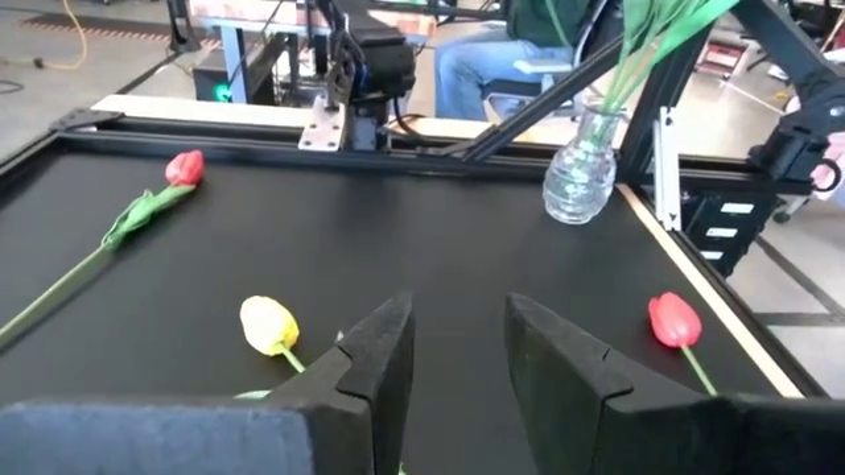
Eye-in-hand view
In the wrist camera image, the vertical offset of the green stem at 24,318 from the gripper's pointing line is 10.5 cm down.
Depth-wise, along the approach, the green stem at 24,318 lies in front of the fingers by 17.7 cm.
